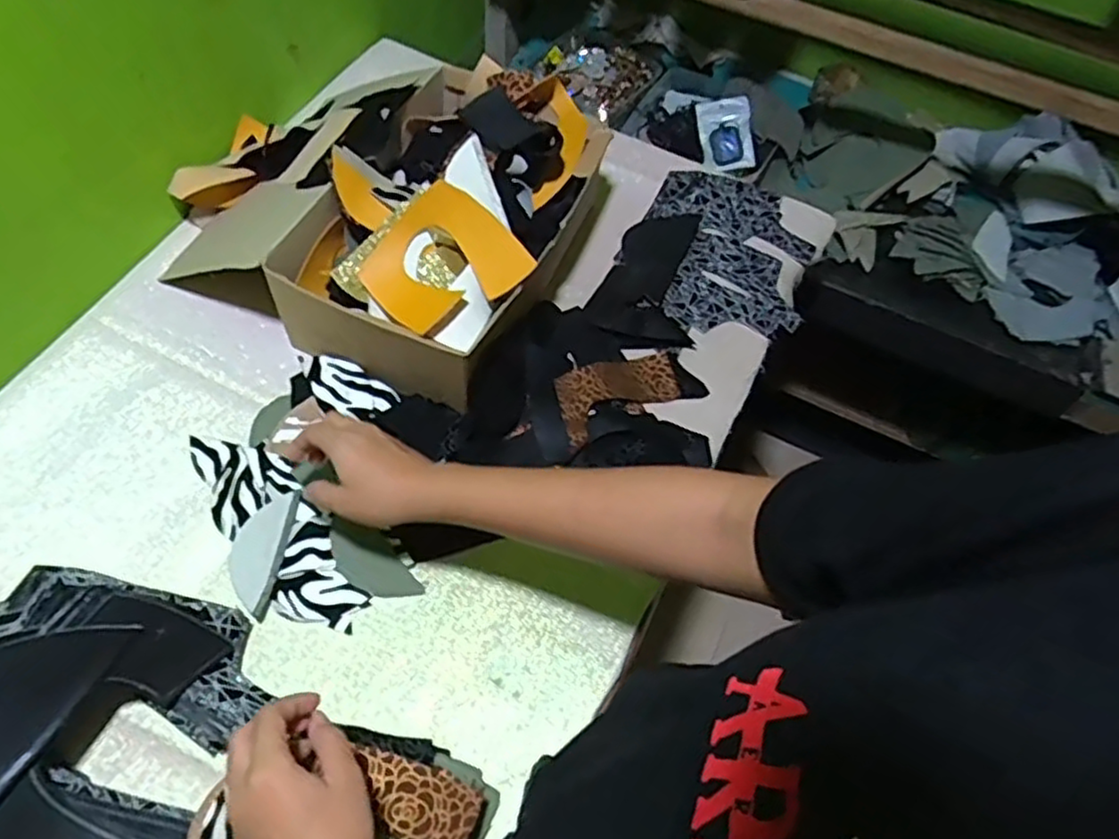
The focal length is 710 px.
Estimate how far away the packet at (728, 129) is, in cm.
96.1
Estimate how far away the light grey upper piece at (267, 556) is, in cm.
58.1
